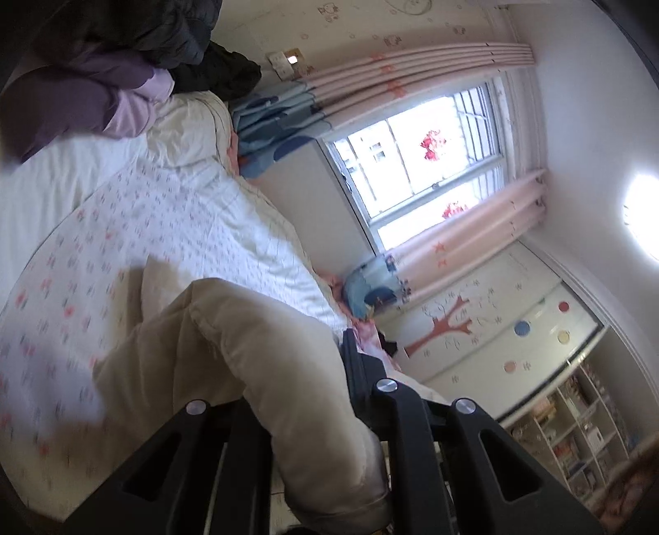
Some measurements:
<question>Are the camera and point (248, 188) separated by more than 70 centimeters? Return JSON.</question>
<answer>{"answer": true}</answer>
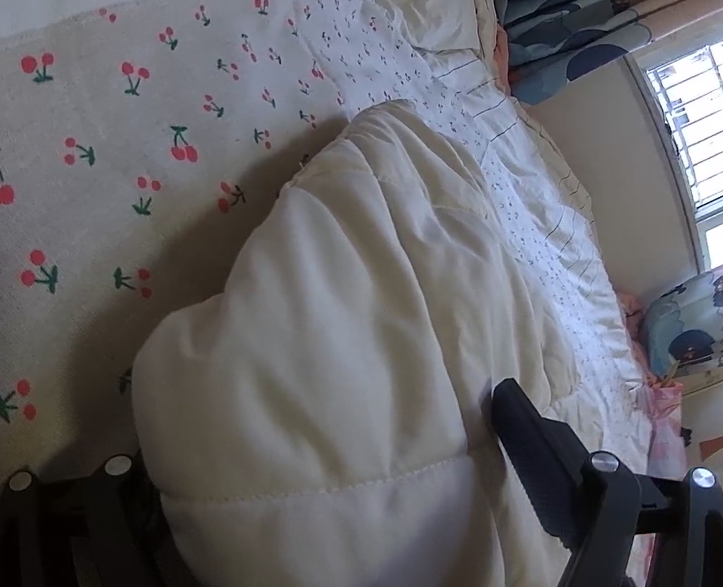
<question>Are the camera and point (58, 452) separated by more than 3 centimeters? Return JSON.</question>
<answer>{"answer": true}</answer>
